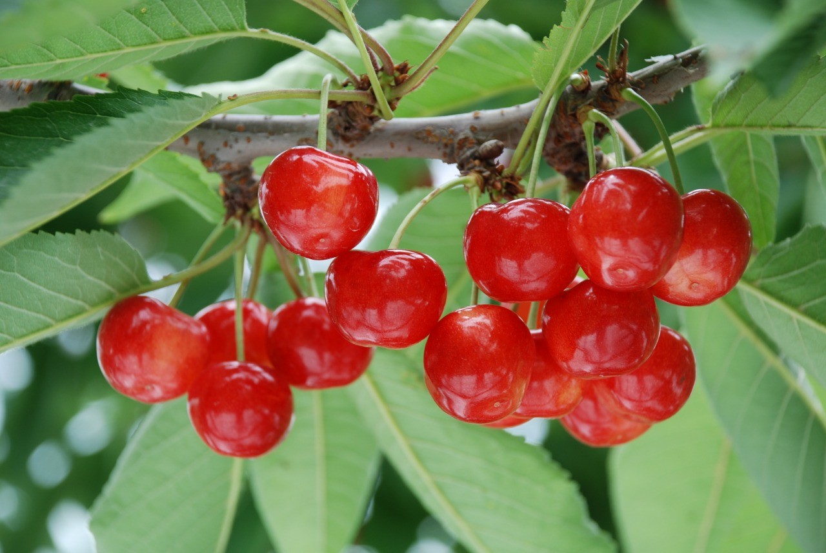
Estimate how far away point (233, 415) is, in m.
0.626
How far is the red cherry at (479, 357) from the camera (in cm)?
59.2
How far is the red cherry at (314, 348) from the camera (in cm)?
63.4
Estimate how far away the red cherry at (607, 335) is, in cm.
58.9
